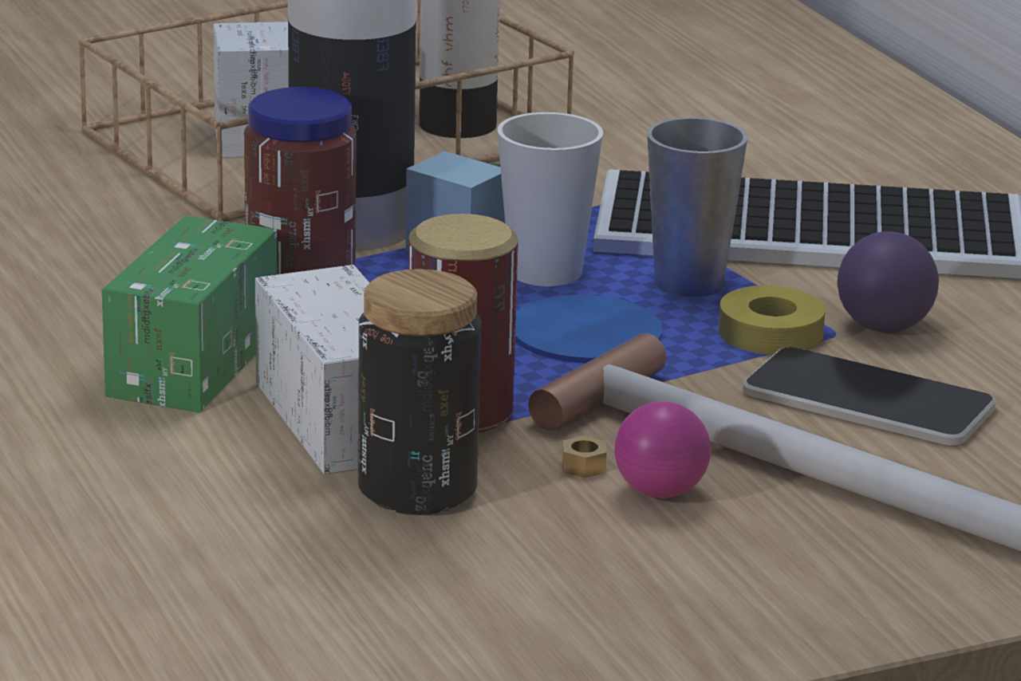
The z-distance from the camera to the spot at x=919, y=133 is 2.36 metres.
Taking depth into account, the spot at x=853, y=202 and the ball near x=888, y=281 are 0.22 metres apart.
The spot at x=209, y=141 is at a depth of 2.30 metres.
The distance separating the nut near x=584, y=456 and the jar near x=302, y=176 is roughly 0.31 metres.
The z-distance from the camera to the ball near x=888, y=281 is 1.98 metres.
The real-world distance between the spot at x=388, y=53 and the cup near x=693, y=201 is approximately 0.23 metres.
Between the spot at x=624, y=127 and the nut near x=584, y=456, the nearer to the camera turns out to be the nut near x=584, y=456.
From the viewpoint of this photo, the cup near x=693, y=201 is 2.02 metres away.
